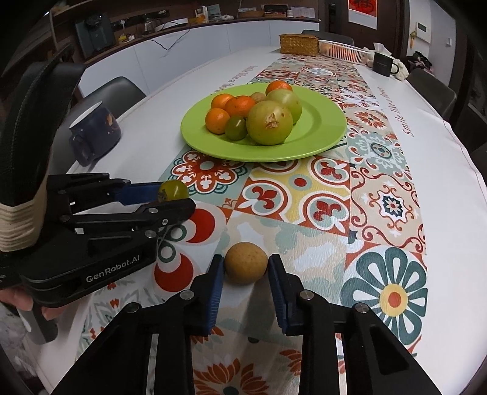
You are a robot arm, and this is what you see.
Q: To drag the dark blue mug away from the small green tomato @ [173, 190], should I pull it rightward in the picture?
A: No
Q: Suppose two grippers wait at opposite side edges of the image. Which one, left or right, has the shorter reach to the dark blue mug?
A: Left
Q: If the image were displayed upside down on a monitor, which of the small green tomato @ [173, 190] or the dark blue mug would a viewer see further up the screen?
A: The small green tomato
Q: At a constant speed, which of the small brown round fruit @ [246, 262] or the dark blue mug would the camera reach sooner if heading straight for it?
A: The small brown round fruit
